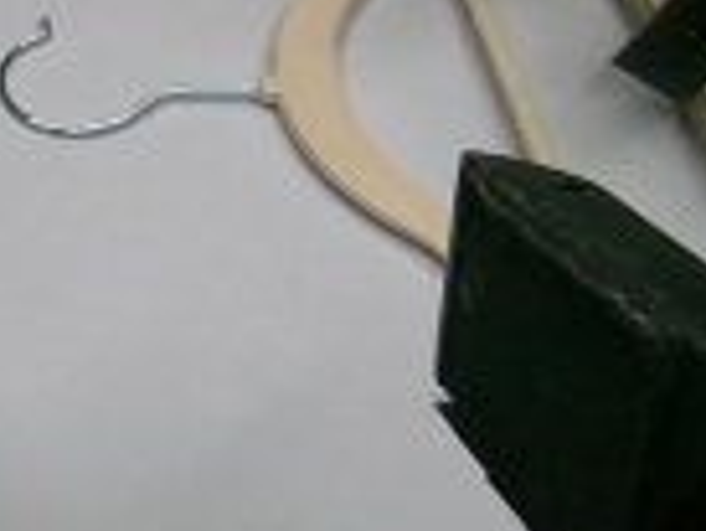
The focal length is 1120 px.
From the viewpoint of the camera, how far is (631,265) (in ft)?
0.301

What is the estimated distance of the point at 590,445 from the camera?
0.090m

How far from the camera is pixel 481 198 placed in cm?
10.4

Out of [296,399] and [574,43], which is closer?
[296,399]

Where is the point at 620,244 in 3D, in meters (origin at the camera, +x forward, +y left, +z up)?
(0.095, -0.020, 0.002)

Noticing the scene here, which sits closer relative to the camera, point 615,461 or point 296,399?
point 615,461

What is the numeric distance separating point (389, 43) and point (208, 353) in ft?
0.446

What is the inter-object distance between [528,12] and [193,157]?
133mm

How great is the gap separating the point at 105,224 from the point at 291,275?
0.051 m

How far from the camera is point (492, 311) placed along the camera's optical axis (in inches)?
4.06

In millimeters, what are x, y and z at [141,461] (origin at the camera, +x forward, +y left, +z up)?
(251, 48, -44)

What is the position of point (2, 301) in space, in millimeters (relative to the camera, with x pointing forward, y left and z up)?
(271, 88, -9)

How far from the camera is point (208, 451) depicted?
0.841ft

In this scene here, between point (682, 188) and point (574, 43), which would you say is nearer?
point (682, 188)

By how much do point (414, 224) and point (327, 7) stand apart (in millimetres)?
96

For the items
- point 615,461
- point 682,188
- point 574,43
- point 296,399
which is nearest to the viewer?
point 615,461

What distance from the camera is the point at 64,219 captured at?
0.960 feet

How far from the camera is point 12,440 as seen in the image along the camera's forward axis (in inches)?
9.71

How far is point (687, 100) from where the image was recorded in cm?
34.5

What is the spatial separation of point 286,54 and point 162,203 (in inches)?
2.95

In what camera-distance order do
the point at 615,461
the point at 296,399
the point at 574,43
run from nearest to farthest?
the point at 615,461, the point at 296,399, the point at 574,43

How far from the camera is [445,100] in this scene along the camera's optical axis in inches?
13.81

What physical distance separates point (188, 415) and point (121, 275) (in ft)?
0.146
